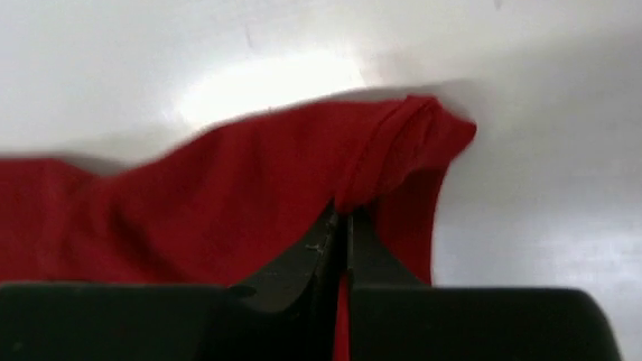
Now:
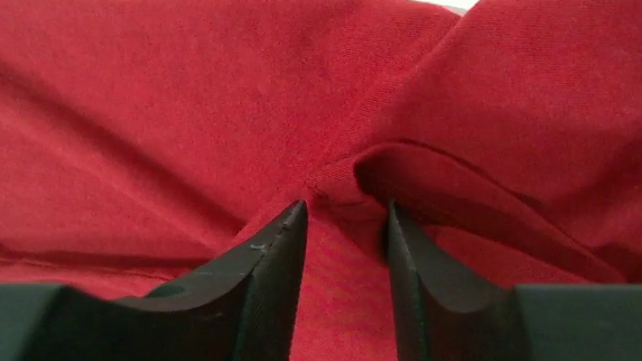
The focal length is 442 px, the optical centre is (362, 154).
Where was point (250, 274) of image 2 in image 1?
on the gripper
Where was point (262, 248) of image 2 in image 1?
on the gripper
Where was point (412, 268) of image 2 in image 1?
on the gripper
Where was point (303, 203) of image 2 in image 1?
on the gripper
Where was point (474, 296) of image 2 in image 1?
on the gripper
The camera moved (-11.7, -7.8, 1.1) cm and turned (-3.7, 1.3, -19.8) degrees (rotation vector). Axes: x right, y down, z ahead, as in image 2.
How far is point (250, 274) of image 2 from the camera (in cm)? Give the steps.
Match in image 1: it moves with the camera, so can't triangulate
Depth by eye ≈ 8.6 cm
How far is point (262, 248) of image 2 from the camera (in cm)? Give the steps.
Match in image 1: it moves with the camera, so can't triangulate
Depth by eye ≈ 10.1 cm
